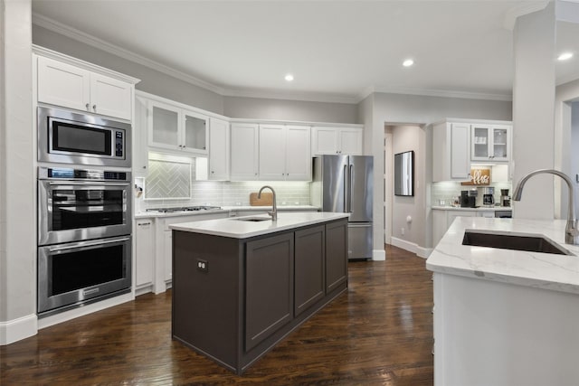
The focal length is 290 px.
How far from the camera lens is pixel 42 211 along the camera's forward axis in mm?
2504

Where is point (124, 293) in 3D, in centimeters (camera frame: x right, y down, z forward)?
(-177, 108, 313)

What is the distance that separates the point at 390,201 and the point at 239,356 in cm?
545

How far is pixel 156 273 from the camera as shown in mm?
3400

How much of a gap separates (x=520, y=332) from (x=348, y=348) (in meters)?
1.49

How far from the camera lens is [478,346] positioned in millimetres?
989

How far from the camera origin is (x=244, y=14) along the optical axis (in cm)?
289

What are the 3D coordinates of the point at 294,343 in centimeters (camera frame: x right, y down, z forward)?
(4, 118, 229)

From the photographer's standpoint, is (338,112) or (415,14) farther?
(338,112)

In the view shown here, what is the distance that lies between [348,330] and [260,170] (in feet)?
10.1

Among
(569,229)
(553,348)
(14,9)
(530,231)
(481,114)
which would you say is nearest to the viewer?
(553,348)

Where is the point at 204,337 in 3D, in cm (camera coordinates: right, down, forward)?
(-62, 105, 211)

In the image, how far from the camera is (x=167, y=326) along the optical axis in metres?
2.55

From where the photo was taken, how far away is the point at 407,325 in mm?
2572

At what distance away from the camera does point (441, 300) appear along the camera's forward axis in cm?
102

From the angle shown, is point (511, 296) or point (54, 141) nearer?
point (511, 296)

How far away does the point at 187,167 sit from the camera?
175 inches

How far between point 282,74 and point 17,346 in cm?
418

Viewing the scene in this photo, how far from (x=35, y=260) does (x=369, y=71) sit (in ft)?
14.7

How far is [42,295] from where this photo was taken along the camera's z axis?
8.21ft

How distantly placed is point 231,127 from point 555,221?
4197 millimetres

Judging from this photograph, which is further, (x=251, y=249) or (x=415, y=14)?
(x=415, y=14)

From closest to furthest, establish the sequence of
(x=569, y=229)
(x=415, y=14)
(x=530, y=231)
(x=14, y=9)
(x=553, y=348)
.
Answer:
1. (x=553, y=348)
2. (x=569, y=229)
3. (x=530, y=231)
4. (x=14, y=9)
5. (x=415, y=14)
